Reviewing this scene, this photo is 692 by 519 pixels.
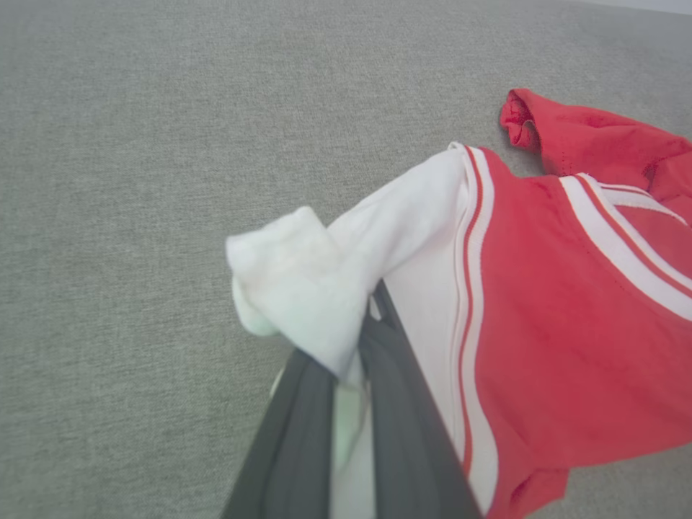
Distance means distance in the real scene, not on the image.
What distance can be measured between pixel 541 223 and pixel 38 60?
318mm

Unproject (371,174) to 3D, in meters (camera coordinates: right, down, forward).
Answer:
(0.015, -0.049, 0.202)

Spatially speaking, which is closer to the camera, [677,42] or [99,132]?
[99,132]

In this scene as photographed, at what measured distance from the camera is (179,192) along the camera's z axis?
0.19 metres

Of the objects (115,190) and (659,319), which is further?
(115,190)

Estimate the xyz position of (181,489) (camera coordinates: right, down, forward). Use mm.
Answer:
(-65, 90, 141)

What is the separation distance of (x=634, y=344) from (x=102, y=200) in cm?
26.5

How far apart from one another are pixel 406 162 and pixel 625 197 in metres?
0.12

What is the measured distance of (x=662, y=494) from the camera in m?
0.16

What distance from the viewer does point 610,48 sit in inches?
11.56

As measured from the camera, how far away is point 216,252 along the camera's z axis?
6.93 inches

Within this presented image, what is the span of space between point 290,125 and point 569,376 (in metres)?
0.20

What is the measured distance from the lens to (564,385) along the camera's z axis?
0.477 ft

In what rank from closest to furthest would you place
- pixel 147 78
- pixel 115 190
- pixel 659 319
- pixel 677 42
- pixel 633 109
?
pixel 659 319 < pixel 115 190 < pixel 147 78 < pixel 633 109 < pixel 677 42

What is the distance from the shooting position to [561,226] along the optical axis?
16.6 centimetres

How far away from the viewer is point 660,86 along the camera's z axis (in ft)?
0.90

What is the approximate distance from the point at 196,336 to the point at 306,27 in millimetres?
232

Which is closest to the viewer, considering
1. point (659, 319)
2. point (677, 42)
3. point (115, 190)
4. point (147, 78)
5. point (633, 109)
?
point (659, 319)

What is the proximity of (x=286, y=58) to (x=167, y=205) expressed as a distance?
132 millimetres

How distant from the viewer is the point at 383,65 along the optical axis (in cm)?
24.4

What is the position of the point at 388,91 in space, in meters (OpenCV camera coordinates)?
(0.029, -0.114, 0.232)

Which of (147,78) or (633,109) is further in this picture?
(633,109)

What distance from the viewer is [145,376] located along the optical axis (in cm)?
15.4
